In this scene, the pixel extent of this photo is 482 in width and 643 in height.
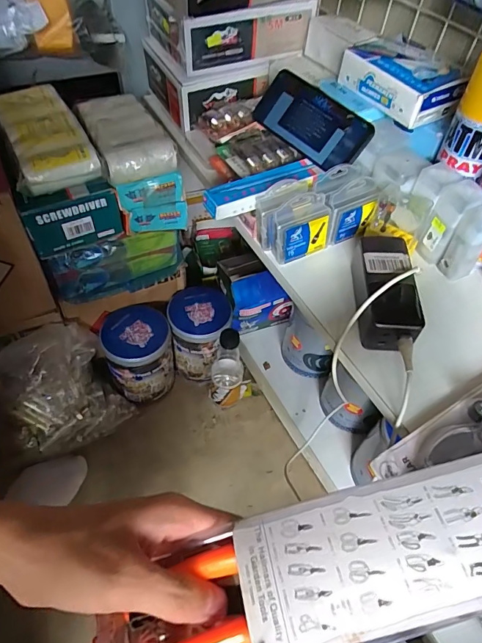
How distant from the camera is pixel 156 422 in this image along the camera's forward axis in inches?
29.95

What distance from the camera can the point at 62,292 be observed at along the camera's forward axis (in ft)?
2.05

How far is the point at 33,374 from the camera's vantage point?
634 mm

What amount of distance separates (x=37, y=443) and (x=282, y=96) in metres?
0.63

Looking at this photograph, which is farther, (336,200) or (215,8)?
(215,8)

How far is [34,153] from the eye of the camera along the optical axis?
1.659 feet

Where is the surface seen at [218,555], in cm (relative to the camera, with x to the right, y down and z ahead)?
(-1.3, 13.3, 23.4)

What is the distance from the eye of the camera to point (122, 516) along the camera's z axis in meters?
0.23

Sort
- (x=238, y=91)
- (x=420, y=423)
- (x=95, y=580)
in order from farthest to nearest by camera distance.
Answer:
(x=238, y=91)
(x=420, y=423)
(x=95, y=580)

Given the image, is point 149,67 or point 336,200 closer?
point 336,200

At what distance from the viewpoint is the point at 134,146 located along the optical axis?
535 mm

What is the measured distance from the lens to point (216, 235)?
0.91m

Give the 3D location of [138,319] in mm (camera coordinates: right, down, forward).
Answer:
(-175, -3, 700)

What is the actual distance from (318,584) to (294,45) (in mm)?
733

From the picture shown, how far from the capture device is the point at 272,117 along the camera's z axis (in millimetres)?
568

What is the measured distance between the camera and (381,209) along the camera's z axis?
0.51m

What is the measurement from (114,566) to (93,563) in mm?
11

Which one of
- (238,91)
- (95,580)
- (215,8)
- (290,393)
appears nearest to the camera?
(95,580)

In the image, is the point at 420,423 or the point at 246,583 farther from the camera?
the point at 420,423

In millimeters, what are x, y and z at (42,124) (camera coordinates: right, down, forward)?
(-262, -259, 541)

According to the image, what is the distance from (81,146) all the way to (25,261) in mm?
169

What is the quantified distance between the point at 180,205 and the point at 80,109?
225 millimetres

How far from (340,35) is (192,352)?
21.97 inches
